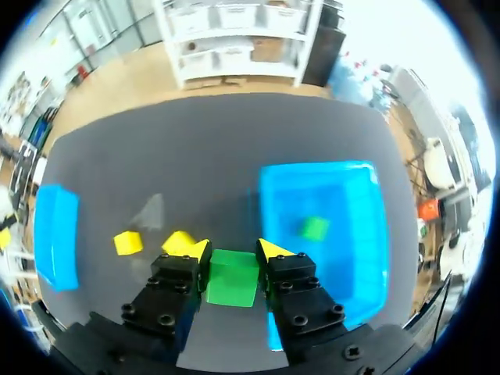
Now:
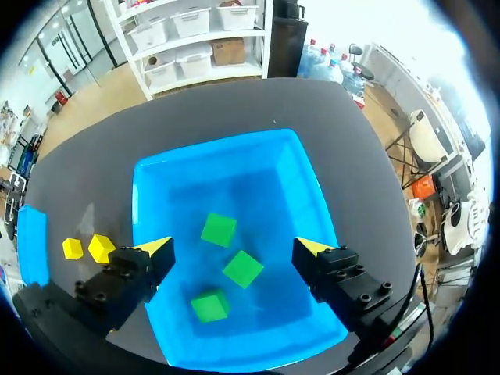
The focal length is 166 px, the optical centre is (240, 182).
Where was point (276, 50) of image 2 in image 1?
[313, 56]
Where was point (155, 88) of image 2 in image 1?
[189, 74]
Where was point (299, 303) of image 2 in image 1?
[349, 287]
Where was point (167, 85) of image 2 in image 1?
[201, 73]
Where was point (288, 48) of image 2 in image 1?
[323, 54]
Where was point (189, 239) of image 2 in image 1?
[281, 236]
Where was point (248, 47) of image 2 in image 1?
[284, 47]
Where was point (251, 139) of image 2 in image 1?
[349, 166]
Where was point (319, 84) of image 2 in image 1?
[369, 113]
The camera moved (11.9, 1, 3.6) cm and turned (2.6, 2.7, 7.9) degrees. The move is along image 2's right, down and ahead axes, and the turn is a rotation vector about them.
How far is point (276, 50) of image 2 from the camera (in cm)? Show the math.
In image 1: (313, 56)
Lens distortion: too large to triangulate
Estimated depth ≈ 106.0 cm
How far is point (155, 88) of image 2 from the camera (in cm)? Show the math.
In image 1: (189, 74)
Lens distortion: too large to triangulate
Estimated depth ≈ 115.7 cm
